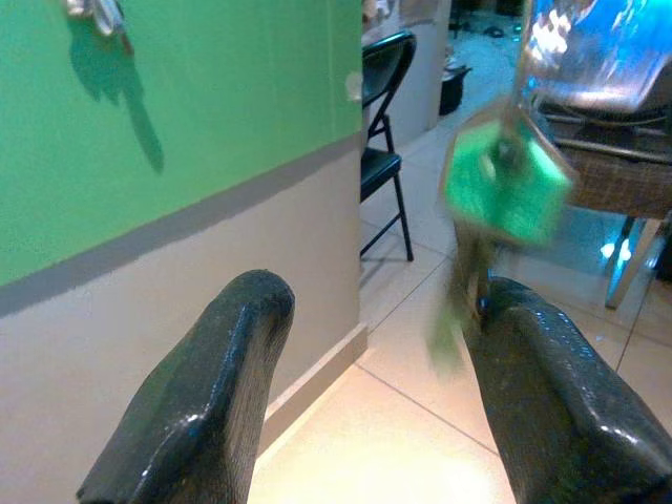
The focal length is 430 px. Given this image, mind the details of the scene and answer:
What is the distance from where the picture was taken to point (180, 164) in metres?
0.508

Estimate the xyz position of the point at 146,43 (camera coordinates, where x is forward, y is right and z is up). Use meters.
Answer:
(0.429, -0.197, 0.215)

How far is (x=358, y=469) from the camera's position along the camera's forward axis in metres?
0.859

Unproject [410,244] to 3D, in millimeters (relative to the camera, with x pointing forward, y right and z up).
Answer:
(1344, 220, 31)

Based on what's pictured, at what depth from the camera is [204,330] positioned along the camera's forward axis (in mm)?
74

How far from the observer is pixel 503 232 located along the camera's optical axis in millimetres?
74

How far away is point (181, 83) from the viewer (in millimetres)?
472

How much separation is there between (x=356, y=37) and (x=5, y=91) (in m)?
0.479

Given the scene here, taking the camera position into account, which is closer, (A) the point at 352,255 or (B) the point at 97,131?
(B) the point at 97,131

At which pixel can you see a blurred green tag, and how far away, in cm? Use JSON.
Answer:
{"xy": [505, 186], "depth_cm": 7.6}

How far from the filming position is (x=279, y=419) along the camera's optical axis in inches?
35.44

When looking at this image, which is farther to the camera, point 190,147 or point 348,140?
point 348,140

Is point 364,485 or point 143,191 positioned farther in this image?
point 364,485

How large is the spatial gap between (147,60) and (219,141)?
0.415 ft

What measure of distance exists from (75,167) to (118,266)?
13.4 centimetres

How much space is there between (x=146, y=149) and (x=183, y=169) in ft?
0.172

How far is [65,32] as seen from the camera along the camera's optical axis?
1.234 ft

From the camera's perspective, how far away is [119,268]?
51.0 centimetres
